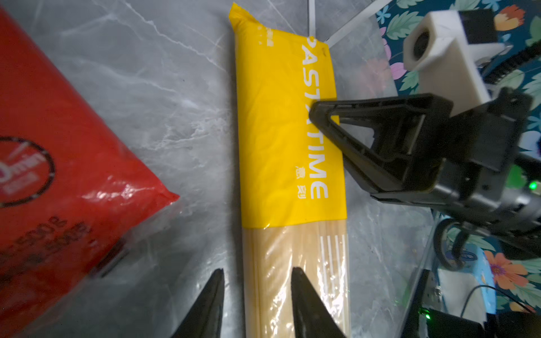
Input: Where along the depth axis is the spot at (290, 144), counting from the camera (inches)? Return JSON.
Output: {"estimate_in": 5.4}
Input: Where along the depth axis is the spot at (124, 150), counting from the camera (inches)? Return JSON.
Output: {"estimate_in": 3.4}
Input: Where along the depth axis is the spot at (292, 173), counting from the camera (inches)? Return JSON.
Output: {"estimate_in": 5.3}
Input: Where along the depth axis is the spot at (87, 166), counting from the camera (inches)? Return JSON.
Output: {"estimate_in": 2.9}
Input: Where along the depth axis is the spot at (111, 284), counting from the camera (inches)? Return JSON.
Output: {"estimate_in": 3.6}
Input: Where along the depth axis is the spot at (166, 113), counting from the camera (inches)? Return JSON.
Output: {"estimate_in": 4.7}
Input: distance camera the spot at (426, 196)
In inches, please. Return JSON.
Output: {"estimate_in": 4.2}
